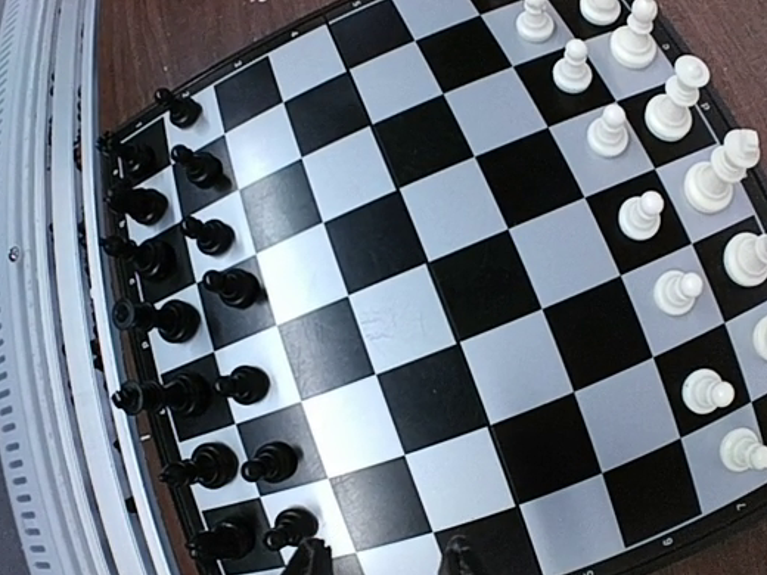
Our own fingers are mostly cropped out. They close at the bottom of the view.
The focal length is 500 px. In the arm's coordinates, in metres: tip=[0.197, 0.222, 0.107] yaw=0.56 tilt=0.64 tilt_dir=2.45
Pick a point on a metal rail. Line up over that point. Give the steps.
Metal rail: at (30, 310)
Going straight down, the gripper lands at: (438, 484)
Error right in the image ≈ -0.242 m
Error up in the image ≈ 0.079 m
Image right, in the arm's axes = (cos(yaw), sin(yaw)) = (cos(0.56), sin(0.56)) = (0.847, 0.531)
Image up, in the arm's axes = (-sin(yaw), cos(yaw)) = (-0.531, 0.847)
Move = error right × image right + error up × image up = -0.242 × (0.847, 0.531) + 0.079 × (-0.531, 0.847) = (-0.247, -0.062) m
Goal = tip + move = (0.197, 0.222) + (-0.247, -0.062) = (-0.050, 0.160) m
Length of the move = √((-0.247)² + (-0.062)²) = 0.255 m
Lined up to begin with (within 0.02 m)? 0.255 ≥ 0.02, so no
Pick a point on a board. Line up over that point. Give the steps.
Board: at (487, 280)
Going straight down, the gripper lands at: (438, 484)
Error right in the image ≈ 0.021 m
Error up in the image ≈ 0.073 m
Image right, in the arm's axes = (cos(yaw), sin(yaw)) = (cos(0.56), sin(0.56)) = (0.847, 0.531)
Image up, in the arm's axes = (-sin(yaw), cos(yaw)) = (-0.531, 0.847)
Move = error right × image right + error up × image up = 0.021 × (0.847, 0.531) + 0.073 × (-0.531, 0.847) = (-0.021, 0.073) m
Goal = tip + move = (0.197, 0.222) + (-0.021, 0.073) = (0.176, 0.295) m
Length of the move = √((-0.021)² + 0.073²) = 0.076 m
Lined up to begin with (within 0.02 m)? 0.076 ≥ 0.02, so no
